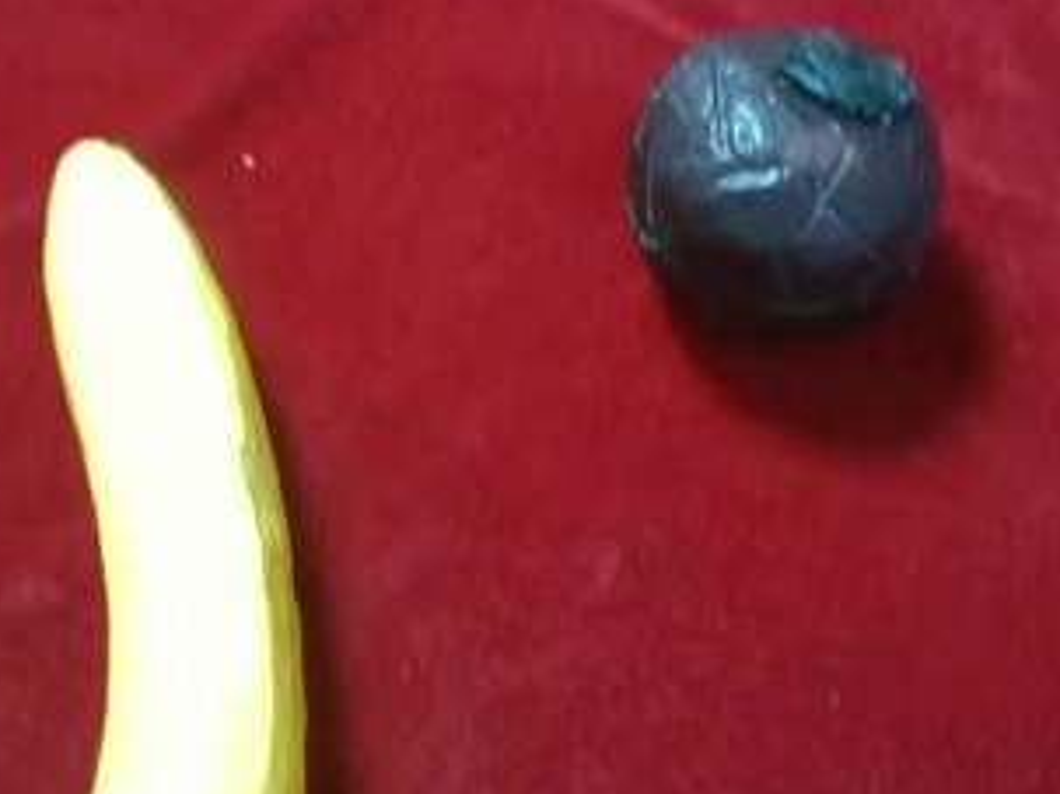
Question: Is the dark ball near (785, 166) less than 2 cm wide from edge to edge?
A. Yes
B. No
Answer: B

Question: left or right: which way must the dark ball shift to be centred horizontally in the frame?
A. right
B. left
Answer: B

